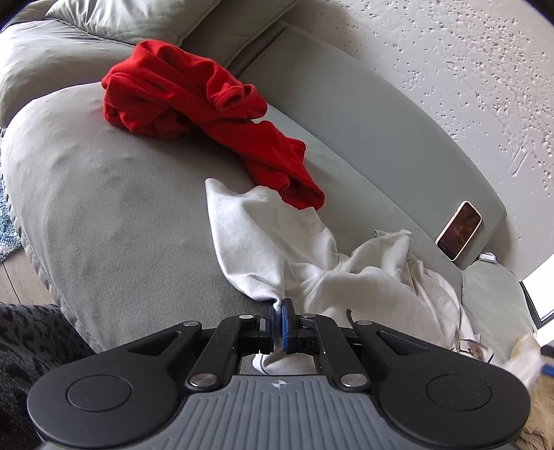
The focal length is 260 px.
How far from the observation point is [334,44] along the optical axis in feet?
1.979

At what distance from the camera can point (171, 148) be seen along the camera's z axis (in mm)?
240

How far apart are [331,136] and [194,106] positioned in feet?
1.525

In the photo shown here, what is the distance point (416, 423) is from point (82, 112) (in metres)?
0.346

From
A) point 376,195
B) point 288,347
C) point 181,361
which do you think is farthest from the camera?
point 376,195

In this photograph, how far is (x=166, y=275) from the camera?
154 mm

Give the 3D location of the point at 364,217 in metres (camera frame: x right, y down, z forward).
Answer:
(0.138, -0.042, 0.406)

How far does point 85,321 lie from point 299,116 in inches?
25.07

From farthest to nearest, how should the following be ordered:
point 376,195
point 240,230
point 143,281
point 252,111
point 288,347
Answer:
point 376,195, point 252,111, point 240,230, point 143,281, point 288,347

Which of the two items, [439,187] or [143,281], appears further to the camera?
[439,187]

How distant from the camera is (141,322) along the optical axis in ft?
0.451

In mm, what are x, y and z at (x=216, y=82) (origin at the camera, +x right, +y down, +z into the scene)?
(-62, -155, 209)

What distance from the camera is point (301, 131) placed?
541mm

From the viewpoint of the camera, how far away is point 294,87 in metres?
0.595

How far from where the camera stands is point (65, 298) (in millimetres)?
135

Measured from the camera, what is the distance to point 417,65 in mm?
534

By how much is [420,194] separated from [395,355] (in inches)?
24.27

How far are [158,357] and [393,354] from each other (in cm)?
7.1

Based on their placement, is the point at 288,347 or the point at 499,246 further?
the point at 499,246

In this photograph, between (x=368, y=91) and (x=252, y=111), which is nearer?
(x=252, y=111)

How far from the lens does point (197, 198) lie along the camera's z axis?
21.3 centimetres

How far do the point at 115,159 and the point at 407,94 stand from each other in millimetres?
752

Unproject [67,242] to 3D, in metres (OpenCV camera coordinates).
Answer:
(-0.151, 0.000, 0.136)
